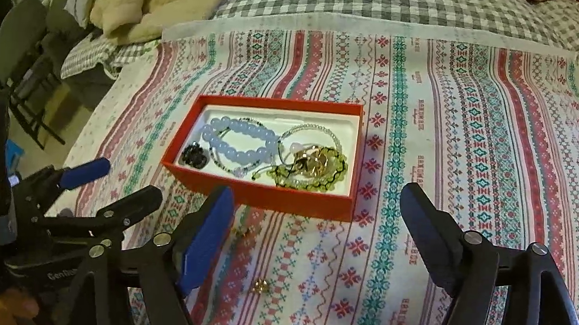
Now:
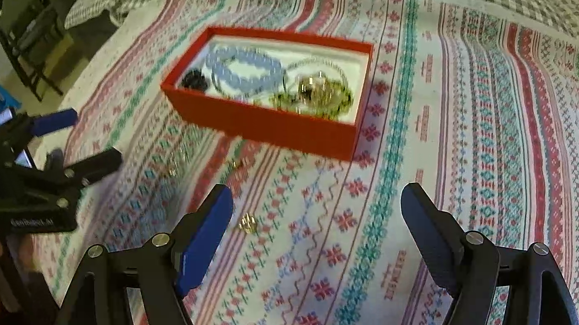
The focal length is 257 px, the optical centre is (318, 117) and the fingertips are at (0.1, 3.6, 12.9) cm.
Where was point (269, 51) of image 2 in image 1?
[262, 119]
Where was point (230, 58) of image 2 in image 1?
[225, 129]
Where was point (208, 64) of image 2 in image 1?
[205, 137]
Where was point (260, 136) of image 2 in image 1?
[263, 205]
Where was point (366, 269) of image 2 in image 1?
[372, 318]
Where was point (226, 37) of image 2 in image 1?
[219, 106]
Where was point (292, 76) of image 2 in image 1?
[287, 145]
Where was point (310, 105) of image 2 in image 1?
[307, 175]
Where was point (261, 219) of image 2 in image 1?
[272, 281]
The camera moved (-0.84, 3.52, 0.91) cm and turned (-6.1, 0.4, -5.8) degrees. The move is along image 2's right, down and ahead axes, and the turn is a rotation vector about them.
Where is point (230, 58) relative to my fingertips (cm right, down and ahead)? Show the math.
In image 1: (225, 129)
Lens distortion: too large to triangulate
Depth: about 24.6 cm
Right of the camera: about -9.0 cm
Down from the camera: about -6.1 cm
From the fingertips = (right, down, depth) - fingertips = (-9.0, -6.1, 24.6) - (0.1, 3.6, 12.9) = (-9.1, -9.7, 11.7) cm
Is that point where the fingertips would close? no
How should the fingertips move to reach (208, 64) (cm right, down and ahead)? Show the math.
In image 1: (205, 137)
Lens distortion: too large to triangulate
Depth: about 23.4 cm
Right of the camera: about -10.9 cm
Down from the camera: about -5.3 cm
From the fingertips = (right, down, depth) - fingertips = (-10.9, -5.3, 23.4) - (0.1, 3.6, 12.9) = (-11.0, -8.9, 10.5) cm
Is that point where the fingertips would close? no
